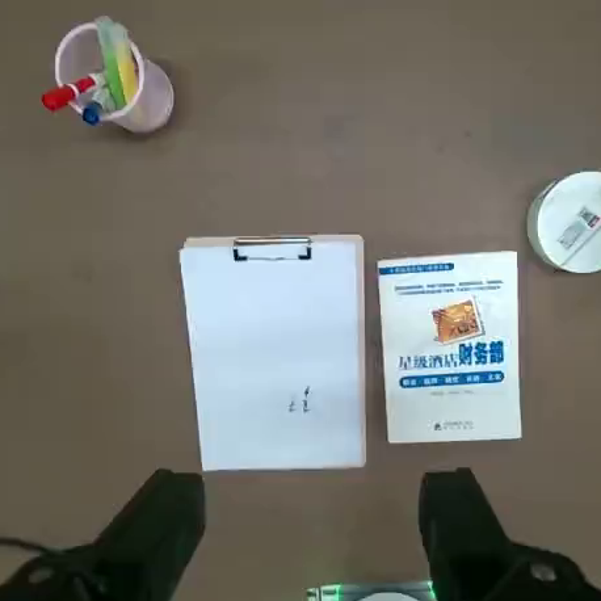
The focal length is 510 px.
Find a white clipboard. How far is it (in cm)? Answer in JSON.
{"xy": [274, 353], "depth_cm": 65.3}
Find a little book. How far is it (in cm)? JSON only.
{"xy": [452, 344], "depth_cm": 63.9}
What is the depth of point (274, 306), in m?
0.640
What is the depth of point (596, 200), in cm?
58.3
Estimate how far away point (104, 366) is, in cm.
66.4
